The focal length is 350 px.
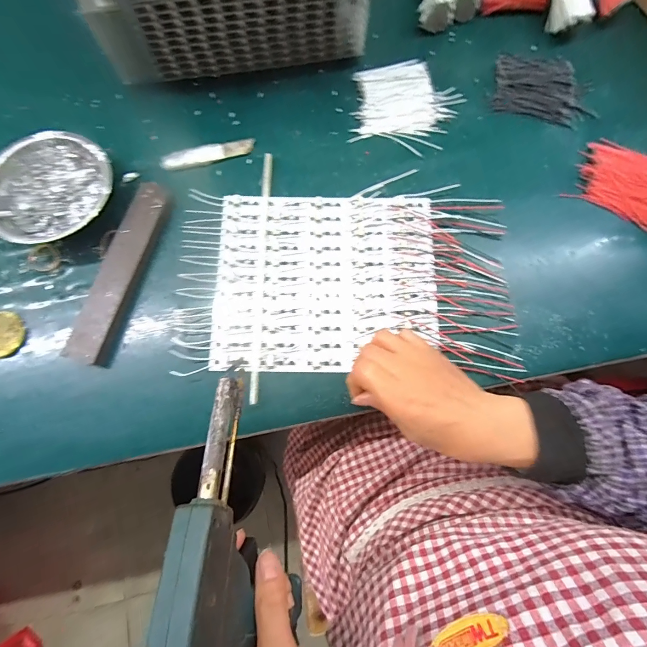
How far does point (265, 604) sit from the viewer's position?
0.22 m

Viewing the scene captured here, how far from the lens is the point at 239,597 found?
209 millimetres

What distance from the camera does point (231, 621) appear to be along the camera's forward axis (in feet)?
0.65

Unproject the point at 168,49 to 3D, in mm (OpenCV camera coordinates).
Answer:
(-179, -316, 402)

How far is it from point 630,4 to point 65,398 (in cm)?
82.7

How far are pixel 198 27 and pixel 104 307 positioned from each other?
12.73 inches

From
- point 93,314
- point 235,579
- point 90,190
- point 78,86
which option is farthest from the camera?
point 78,86

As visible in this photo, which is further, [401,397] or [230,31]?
[230,31]

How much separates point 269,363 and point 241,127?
0.948 feet

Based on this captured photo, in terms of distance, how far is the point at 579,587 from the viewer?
0.19 metres

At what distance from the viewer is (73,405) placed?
0.34 metres

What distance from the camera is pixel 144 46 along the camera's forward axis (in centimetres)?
38.9

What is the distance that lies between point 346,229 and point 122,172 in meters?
0.27

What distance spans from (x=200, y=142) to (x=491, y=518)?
1.585ft

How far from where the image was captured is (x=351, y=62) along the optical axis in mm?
446

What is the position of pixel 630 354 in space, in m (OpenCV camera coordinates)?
(0.313, 0.032, 0.355)

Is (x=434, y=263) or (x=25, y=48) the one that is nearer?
(x=434, y=263)

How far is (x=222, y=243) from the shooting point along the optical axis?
1.240ft

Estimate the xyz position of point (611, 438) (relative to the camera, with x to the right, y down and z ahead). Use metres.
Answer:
(0.211, 0.084, 0.255)

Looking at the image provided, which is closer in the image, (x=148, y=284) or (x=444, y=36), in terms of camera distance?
(x=148, y=284)

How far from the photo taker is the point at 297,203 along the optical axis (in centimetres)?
39.5

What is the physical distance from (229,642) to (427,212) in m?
0.40

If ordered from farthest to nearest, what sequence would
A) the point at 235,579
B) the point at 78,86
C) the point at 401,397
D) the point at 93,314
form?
the point at 78,86 → the point at 93,314 → the point at 401,397 → the point at 235,579
